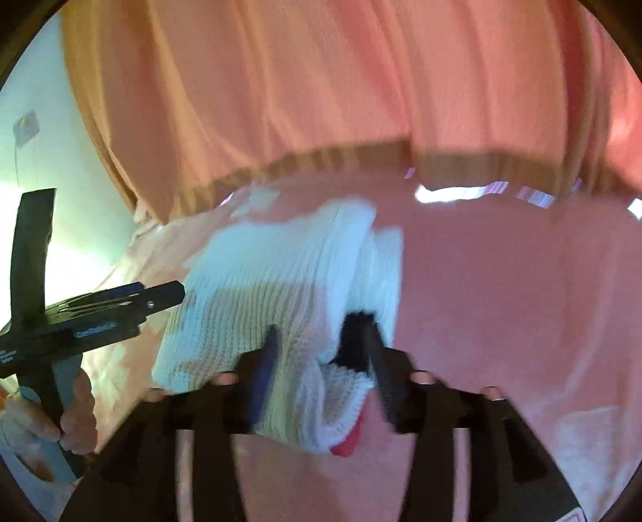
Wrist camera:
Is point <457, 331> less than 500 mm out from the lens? yes
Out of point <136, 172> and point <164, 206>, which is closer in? point <136, 172>
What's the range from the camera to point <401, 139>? 353 mm
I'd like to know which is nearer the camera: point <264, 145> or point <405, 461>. point <405, 461>
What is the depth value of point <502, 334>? 180 mm
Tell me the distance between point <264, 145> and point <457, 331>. 428 mm
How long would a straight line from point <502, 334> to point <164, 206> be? 680 mm
